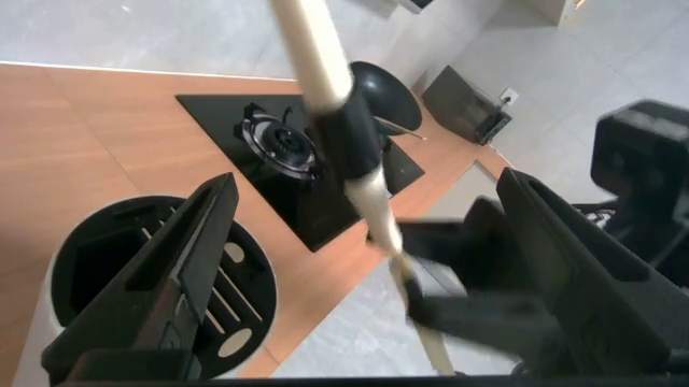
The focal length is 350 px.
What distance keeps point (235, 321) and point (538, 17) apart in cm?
187.7

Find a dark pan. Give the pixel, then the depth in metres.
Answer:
(383, 91), 1.199 metres

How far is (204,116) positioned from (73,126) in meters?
0.206

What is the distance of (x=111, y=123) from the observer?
0.520 m

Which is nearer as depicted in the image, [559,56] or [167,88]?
[167,88]

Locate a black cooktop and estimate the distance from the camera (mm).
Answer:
(291, 140), 716 mm

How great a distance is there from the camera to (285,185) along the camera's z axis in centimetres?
65.3

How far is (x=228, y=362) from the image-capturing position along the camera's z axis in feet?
0.705

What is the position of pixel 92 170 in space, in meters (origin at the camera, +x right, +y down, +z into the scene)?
(-0.336, -0.035, 0.456)

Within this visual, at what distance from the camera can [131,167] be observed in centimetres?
49.1

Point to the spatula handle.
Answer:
[322,74]

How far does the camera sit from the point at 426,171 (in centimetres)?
112.1

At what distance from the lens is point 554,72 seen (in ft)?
5.225

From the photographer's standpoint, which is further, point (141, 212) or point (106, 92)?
point (106, 92)

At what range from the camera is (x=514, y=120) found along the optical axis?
1701 millimetres

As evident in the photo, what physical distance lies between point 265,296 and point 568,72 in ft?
5.919

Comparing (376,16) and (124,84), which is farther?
(376,16)

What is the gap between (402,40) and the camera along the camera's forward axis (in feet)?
4.223

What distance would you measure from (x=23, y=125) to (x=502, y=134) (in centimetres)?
177.6

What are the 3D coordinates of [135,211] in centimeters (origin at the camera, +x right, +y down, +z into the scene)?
(-15.1, 1.1, 24.7)
